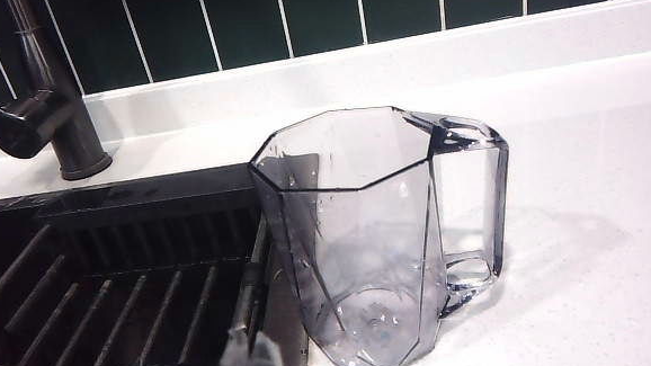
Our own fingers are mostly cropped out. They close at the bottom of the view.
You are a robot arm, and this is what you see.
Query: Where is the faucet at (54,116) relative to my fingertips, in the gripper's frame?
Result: 0.211m left; 0.126m down; 0.336m forward
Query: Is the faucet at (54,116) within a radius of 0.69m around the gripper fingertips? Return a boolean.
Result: True
